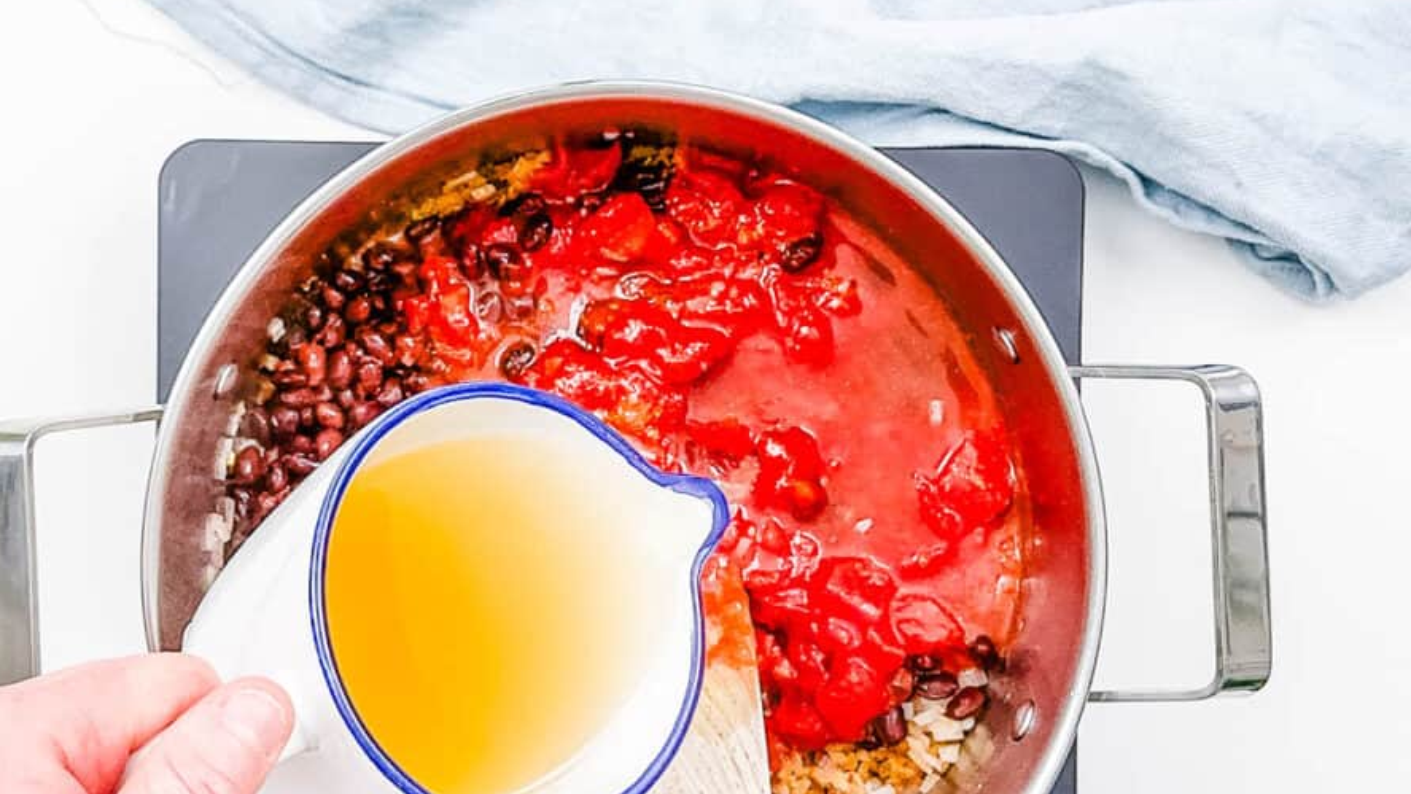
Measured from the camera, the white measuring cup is 0.581m away.
